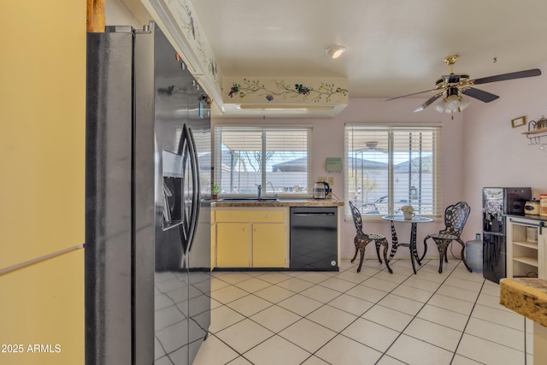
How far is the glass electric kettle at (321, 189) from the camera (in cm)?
387.9
